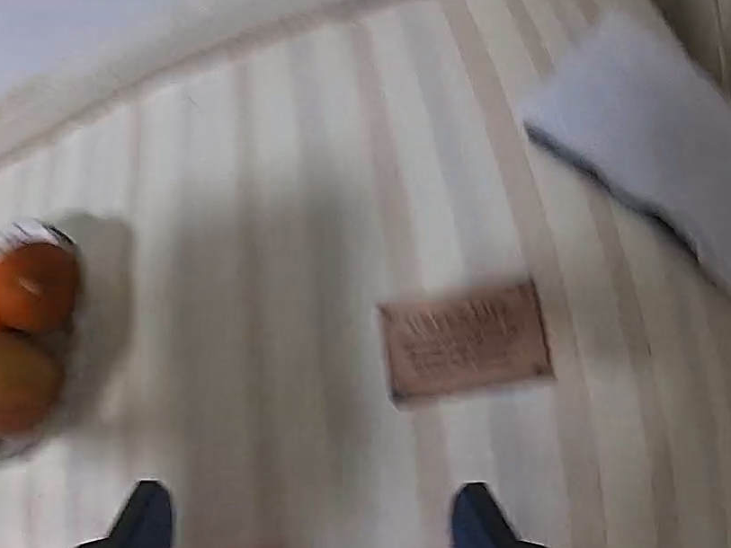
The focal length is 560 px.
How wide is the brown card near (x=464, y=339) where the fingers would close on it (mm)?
To fit around the brown card near (x=464, y=339), the fingers should spread 47 millimeters.
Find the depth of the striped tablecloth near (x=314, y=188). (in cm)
The range from the camera to the striped tablecloth near (x=314, y=188) is 29.2 centimeters.
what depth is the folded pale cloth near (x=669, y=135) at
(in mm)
The camera is separated from the folded pale cloth near (x=669, y=135) by 211 millimeters.
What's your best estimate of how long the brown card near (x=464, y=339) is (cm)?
The span of the brown card near (x=464, y=339) along its longest direction is 7.6 centimeters.
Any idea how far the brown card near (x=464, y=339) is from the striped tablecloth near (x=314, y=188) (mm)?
The striped tablecloth near (x=314, y=188) lies at a distance from the brown card near (x=464, y=339) of about 116 millimeters.
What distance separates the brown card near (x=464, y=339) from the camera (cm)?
The brown card near (x=464, y=339) appears at a camera distance of 24.6 centimeters.
